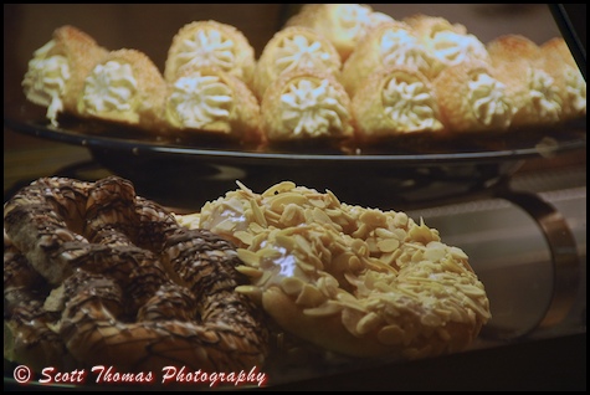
Which is at less depth: the spot at 313,111 or the spot at 29,86? The spot at 29,86
Which sits closer to the camera, the spot at 554,317 or the spot at 142,268, in this frame? The spot at 142,268
Find out if the piped cream swirl at 47,80 is farther than 40 cm from the camera Yes
how far apart the piped cream swirl at 47,80 and the spot at 29,86
In centimetres, please. Around 2.1 cm
